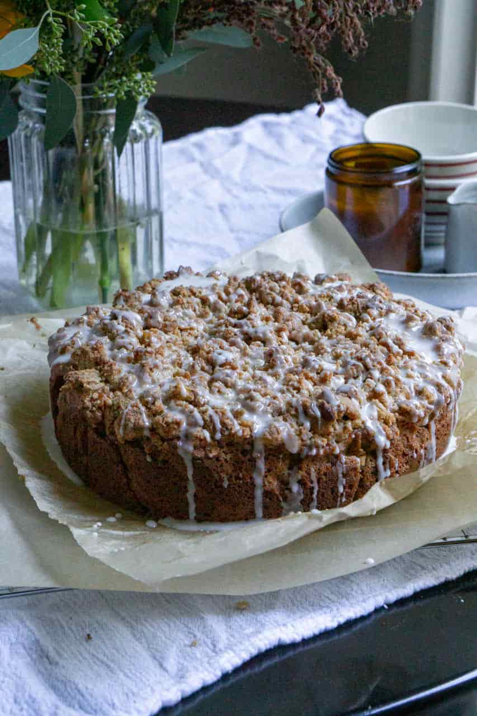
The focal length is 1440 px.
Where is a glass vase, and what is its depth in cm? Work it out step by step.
Location: (86, 201)
Edge pixels: (79, 89), (90, 302)
Size in the image = √((90 − 79)² + (302 − 89)²) = 213 px
True size ≈ 15.6 cm
Depth = focal length × true size / size in the image = 1440 × 15.6 / 213 = 105.5 cm
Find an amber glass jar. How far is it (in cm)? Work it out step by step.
Location: (379, 202)
Edge pixels: (357, 145), (406, 271)
Size in the image = √((406 − 357)² + (271 − 145)²) = 135 px
True size ≈ 10.3 cm
Depth = focal length × true size / size in the image = 1440 × 10.3 / 135 = 109.9 cm
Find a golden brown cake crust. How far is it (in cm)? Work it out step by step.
Location: (250, 395)
Edge pixels: (52, 406), (459, 381)
Size in the image = √((459 − 52)² + (406 − 381)²) = 408 px
True size ≈ 24.1 cm
Depth = focal length × true size / size in the image = 1440 × 24.1 / 408 = 85.1 cm
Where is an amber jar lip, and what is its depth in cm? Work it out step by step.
Location: (377, 152)
Edge pixels: (327, 159), (422, 159)
Size in the image = 422 − 327 = 95 px
True size ≈ 7.3 cm
Depth = focal length × true size / size in the image = 1440 × 7.3 / 95 = 110.7 cm
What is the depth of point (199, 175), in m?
1.320
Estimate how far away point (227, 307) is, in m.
0.936
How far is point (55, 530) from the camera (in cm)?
83.4
